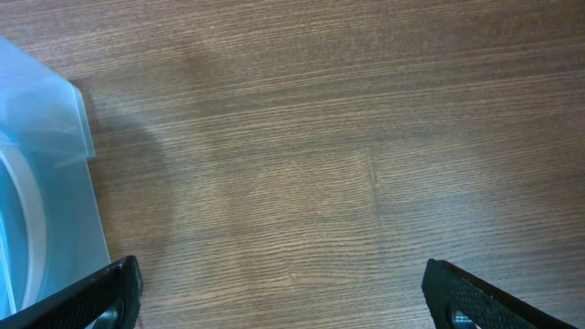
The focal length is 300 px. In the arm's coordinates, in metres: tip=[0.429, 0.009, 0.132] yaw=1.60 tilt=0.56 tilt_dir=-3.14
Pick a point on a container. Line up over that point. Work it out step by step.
Container: at (53, 248)
Going straight down, the gripper lands at: (288, 231)
Error right in the picture ≈ -0.140 m
Error up in the picture ≈ -0.006 m
Picture right, in the arm's axes = (cos(yaw), sin(yaw)) = (cos(1.60), sin(1.60)) = (-0.029, 1.000)
Picture up, in the arm's axes = (-sin(yaw), cos(yaw)) = (-1.000, -0.029)
Move = error right · picture right + error up · picture up = -0.140 · (-0.029, 1.000) + (-0.006) · (-1.000, -0.029) = (0.010, -0.140) m
Goal = tip + move = (0.429, 0.009) + (0.010, -0.140) = (0.439, -0.131) m
Distance to move = √(0.010² + (-0.140)²) = 0.140 m
Lined up before moving (within 0.02 m)? 0.140 ≥ 0.02, so no
